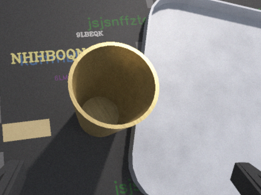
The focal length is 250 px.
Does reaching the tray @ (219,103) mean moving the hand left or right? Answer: The answer is right.
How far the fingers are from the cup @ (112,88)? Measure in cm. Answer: 16.8cm from the fingertips.
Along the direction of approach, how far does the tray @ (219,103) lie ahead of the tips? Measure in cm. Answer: About 19.8cm.
